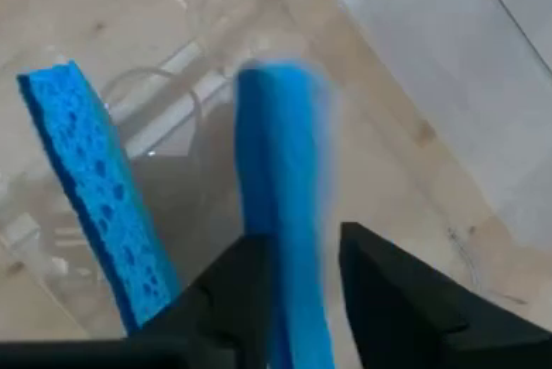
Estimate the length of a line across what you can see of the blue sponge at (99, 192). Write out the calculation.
True size ≈ 1.6 cm
Endpoints: (72, 205), (130, 178)
Size in pixels = √((130 - 72)² + (205 - 178)²) = 64 px
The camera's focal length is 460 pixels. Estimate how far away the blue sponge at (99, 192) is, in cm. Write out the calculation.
Distance from the camera = focal length · true size / size in pixels = 460 · 1.6 / 64 = 11.5 cm
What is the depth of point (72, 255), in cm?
17.5
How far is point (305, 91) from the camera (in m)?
0.11
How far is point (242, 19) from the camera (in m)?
0.20
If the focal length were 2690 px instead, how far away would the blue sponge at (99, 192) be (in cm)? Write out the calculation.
Distance from the camera = focal length · true size / size in pixels = 2690 · 1.6 / 64 = 67.2 cm
